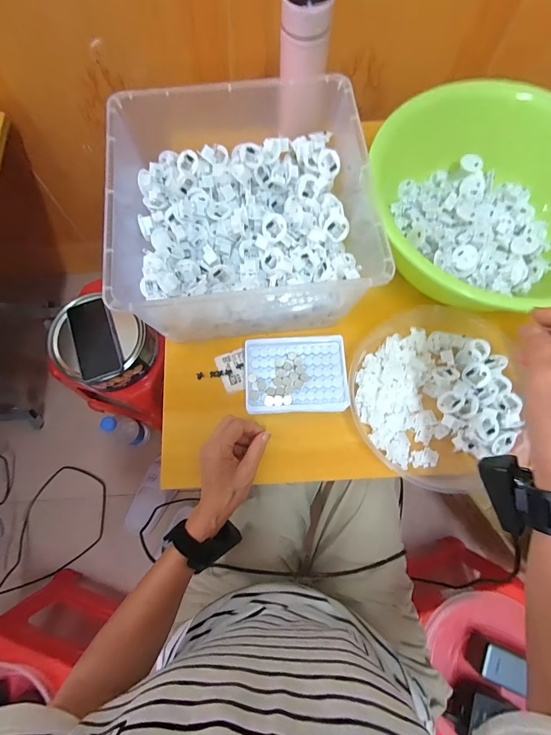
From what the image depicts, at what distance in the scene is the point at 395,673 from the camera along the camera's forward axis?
36.6 cm

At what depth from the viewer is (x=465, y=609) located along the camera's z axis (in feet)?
1.867

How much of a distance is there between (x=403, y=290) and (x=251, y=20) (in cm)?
47.4

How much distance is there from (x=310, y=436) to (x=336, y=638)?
22.3 centimetres

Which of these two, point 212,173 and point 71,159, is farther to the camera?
point 71,159

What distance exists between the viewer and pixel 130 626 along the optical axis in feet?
1.073

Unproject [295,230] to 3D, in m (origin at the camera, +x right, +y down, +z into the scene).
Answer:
(0.027, -0.182, 0.477)

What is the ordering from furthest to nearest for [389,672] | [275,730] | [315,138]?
[315,138], [389,672], [275,730]

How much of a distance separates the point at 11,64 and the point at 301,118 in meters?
0.579

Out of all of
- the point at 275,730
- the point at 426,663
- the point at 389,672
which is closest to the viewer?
the point at 275,730

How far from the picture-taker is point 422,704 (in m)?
0.371

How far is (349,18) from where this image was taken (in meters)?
0.586

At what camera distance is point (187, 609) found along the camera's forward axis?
0.447 m

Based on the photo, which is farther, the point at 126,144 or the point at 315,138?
the point at 315,138

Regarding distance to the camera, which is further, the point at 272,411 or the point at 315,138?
the point at 315,138

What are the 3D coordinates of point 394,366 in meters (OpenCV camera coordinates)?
(0.160, 0.001, 0.469)

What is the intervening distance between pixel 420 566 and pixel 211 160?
977mm

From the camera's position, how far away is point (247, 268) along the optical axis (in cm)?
46.0

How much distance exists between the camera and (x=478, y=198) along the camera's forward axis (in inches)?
21.39

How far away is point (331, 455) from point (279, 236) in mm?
297

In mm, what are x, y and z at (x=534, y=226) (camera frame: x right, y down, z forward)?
(380, -205, 530)

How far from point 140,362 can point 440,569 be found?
87.3 centimetres

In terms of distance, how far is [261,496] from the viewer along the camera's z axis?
453 millimetres
